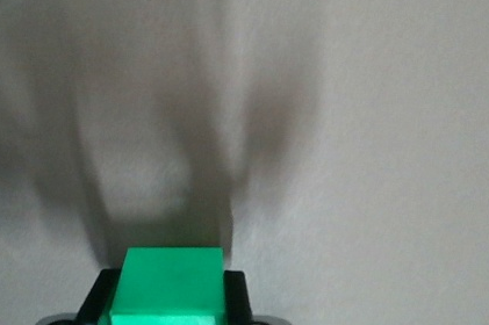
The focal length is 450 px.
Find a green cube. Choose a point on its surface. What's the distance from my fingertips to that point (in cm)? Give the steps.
Where the fingertips would meet: pixel (172, 315), depth ≈ 16.4 cm
Green cube: pixel (170, 320), depth ≈ 13.0 cm
Ahead = object depth - fingertip depth = 13.0 - 16.4 = -3.4 cm
Right of the fingertips ≈ 0.1 cm
Down from the fingertips ≈ -1.2 cm
Straight-line distance = √(ahead² + right² + down²) = √((-3.4)² + 0.1² + (-1.2)²) = 3.6 cm
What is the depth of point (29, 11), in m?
0.14
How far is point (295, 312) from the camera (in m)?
0.18
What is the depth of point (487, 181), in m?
0.16
